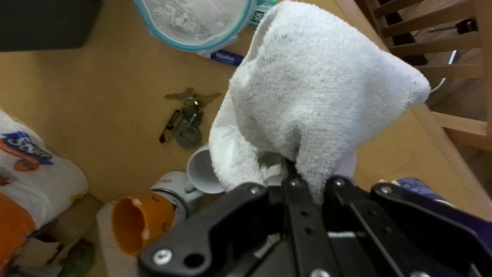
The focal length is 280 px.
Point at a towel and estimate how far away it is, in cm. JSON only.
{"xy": [321, 89], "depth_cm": 12.6}
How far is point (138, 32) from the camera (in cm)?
46.7
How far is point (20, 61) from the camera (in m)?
0.498
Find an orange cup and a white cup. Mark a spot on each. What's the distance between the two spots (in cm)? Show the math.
Orange cup: pixel (133, 218), depth ≈ 43.0 cm
White cup: pixel (202, 177), depth ≈ 47.2 cm
Difference in the image plane ≈ 11.3 cm
Depth difference = 47.2 - 43.0 = 4.2 cm
Straight-line distance = √(difference in the image plane² + depth difference²) = √(11.3² + 4.2²) = 12.1 cm
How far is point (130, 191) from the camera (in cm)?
55.5
